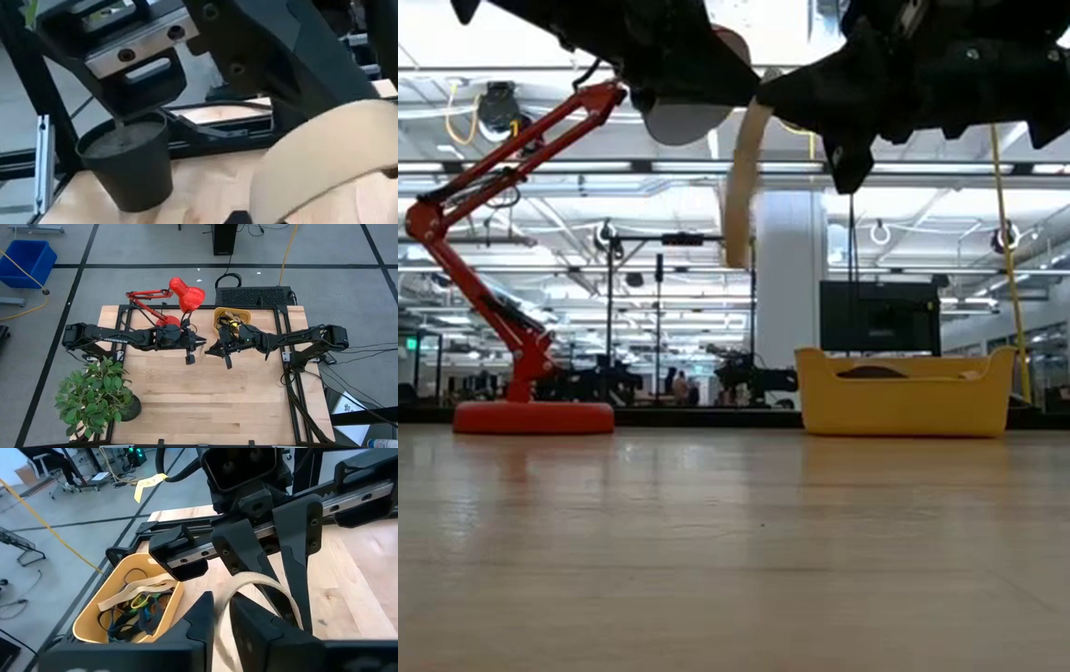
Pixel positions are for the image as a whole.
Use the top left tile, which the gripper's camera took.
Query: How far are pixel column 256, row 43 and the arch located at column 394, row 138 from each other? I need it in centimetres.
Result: ~5.8 cm.
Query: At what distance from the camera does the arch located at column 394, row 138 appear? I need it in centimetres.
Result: ~8.6 cm.
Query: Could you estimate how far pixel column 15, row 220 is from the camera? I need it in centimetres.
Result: ~212.6 cm.
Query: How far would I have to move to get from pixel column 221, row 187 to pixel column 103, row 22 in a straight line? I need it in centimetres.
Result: ~39.9 cm.
